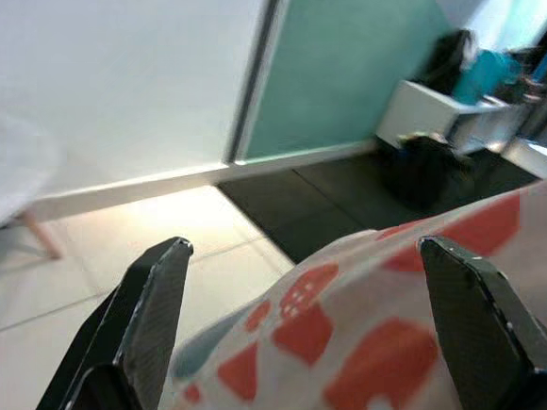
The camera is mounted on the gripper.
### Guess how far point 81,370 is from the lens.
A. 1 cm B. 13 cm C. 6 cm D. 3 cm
C

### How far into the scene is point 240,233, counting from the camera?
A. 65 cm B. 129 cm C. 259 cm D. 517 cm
B

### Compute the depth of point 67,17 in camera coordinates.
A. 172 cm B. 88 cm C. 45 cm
B

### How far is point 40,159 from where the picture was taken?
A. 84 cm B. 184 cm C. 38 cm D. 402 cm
A

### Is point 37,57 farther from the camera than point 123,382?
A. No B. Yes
B

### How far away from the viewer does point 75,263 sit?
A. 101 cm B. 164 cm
A

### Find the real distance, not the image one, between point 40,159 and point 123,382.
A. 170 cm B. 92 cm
B

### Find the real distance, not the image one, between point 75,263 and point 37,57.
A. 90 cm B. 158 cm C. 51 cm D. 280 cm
C

